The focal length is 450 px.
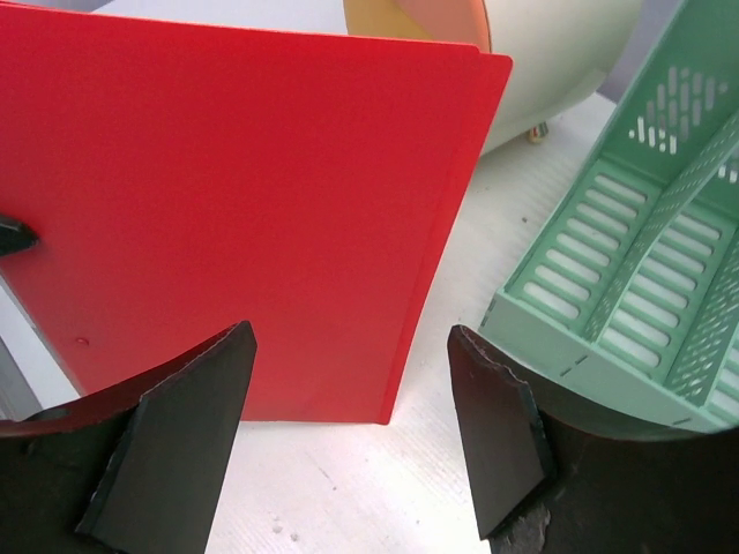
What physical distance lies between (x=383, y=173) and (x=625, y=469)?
166 mm

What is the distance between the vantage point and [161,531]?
3.34 inches

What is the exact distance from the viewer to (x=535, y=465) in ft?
0.24

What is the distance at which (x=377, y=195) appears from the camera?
0.683ft

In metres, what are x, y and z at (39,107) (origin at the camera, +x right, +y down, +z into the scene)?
(-0.132, -0.070, 0.179)

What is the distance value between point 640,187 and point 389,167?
0.41 meters

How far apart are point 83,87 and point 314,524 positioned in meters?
0.34

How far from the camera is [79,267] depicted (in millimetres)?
237

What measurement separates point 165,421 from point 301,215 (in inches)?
5.62

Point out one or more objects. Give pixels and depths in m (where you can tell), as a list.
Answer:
- desk [346,485]: 0.378 m
- rack [647,266]

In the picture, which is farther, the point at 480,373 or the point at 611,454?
the point at 480,373

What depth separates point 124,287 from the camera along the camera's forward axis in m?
0.25

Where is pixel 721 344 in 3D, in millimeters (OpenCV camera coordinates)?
(265, 46, 337)

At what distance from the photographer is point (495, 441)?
0.10m

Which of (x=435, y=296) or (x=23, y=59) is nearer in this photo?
(x=23, y=59)

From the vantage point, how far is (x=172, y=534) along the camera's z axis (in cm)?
9.0

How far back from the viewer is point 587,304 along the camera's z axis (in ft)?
1.43
